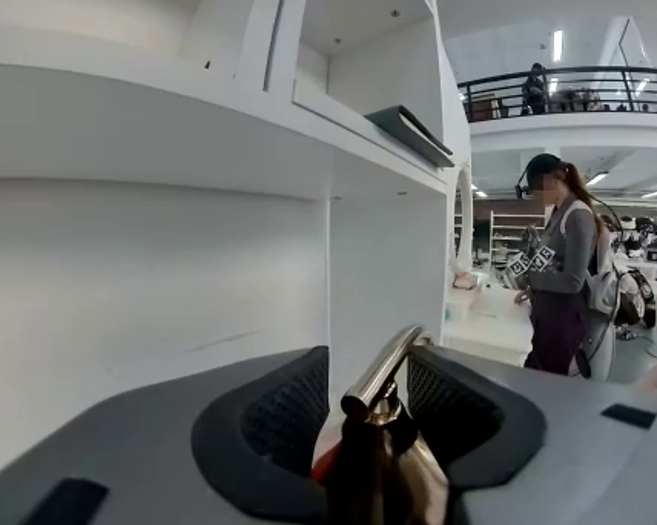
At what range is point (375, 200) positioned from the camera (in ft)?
1.265

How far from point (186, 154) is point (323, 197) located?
0.907 ft

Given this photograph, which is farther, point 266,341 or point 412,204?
point 266,341

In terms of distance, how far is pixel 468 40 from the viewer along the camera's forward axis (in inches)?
111.88

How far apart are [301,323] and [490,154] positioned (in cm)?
431.6

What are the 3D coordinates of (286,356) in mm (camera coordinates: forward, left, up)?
(93, 18, -38)

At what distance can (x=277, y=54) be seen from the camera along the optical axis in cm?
9.0

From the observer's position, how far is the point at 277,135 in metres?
0.117

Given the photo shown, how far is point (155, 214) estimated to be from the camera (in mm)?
267

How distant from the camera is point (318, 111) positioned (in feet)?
0.382

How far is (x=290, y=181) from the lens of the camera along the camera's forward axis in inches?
10.32

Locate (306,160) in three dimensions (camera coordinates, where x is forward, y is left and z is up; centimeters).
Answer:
(16.6, 1.9, 7.7)

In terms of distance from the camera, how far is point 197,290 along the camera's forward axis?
1.054ft

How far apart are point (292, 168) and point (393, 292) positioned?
27.5cm

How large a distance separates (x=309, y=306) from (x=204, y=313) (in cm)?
20.2

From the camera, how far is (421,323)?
1.163 feet

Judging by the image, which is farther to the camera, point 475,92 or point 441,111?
point 475,92

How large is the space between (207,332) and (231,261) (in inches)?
4.40

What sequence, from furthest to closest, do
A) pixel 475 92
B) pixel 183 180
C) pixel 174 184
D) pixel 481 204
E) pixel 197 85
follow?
pixel 481 204
pixel 475 92
pixel 174 184
pixel 183 180
pixel 197 85

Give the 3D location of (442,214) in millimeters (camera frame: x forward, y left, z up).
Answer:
(307, -167, 70)

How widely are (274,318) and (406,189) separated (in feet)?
1.029

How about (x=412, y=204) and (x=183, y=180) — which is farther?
(x=412, y=204)

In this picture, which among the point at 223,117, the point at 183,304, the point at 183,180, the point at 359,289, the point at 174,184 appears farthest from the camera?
the point at 359,289
